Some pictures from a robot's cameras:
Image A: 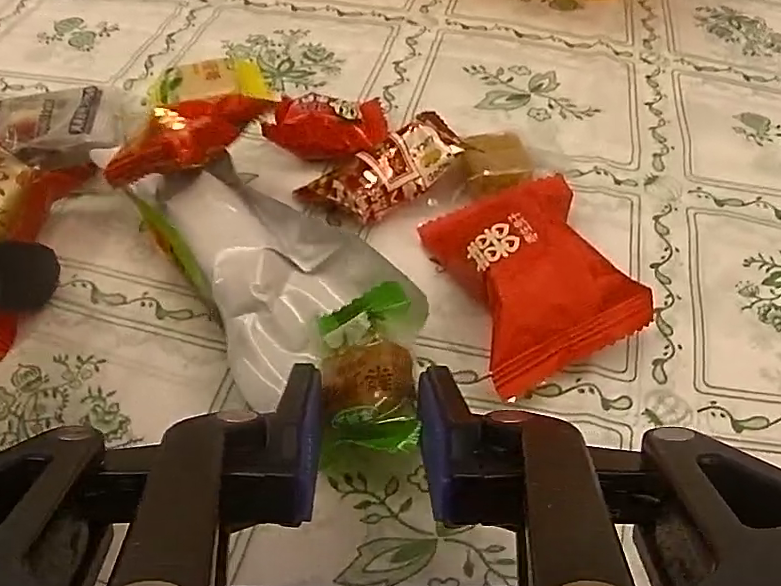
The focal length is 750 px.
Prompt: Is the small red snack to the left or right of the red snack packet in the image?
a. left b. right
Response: a

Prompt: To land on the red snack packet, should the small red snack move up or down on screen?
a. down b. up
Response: a

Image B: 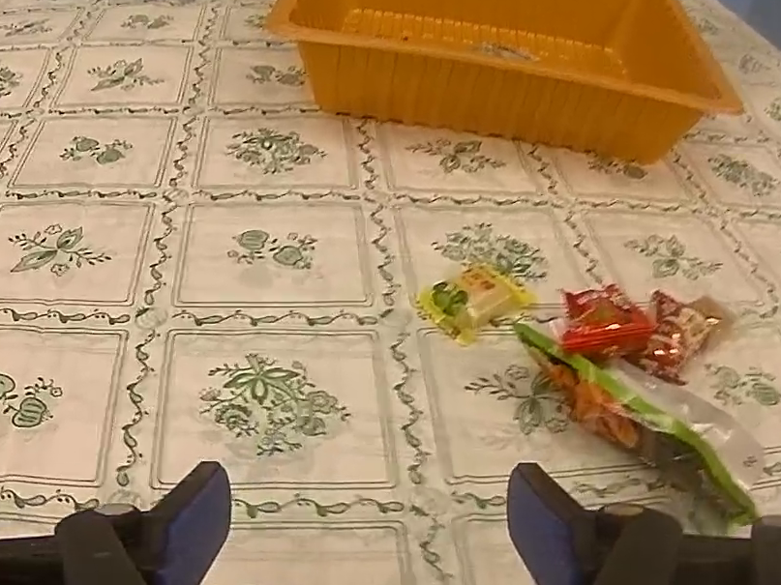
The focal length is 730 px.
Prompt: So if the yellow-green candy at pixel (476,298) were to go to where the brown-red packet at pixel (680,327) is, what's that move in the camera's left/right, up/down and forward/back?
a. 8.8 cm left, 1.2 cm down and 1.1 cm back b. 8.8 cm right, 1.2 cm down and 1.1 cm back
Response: b

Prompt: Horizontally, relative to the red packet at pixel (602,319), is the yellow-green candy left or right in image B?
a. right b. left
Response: b

